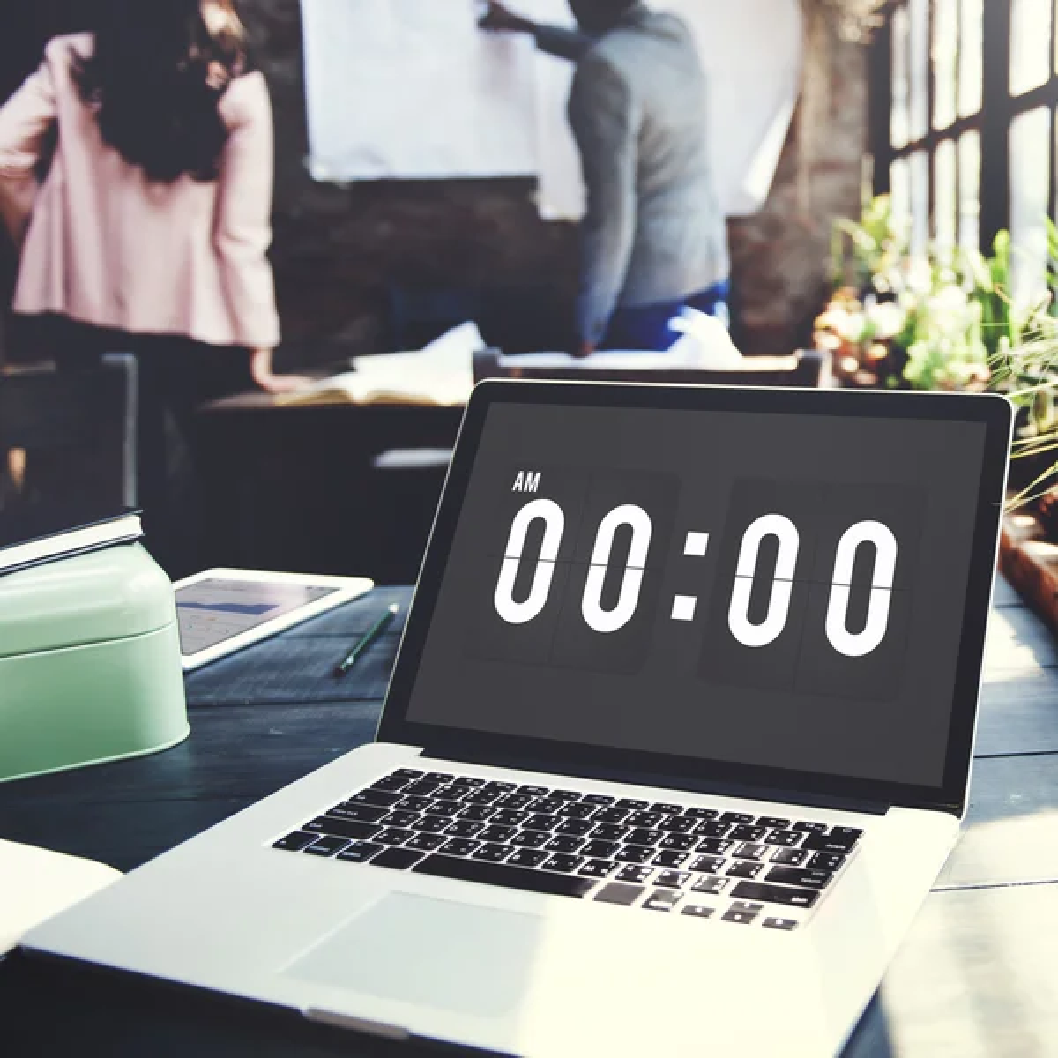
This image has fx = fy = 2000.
camera range to the white tablet = 1524mm.
straight-line distance the laptop screen located at <709, 588> to the laptop keyboard key located at <505, 875> = 248mm.
the laptop keyboard overall length = 268mm.
the laptop keyboard key located at <505, 875> depth value = 944mm.
the laptop keyboard key located at <505, 875> real-world length = 84mm.
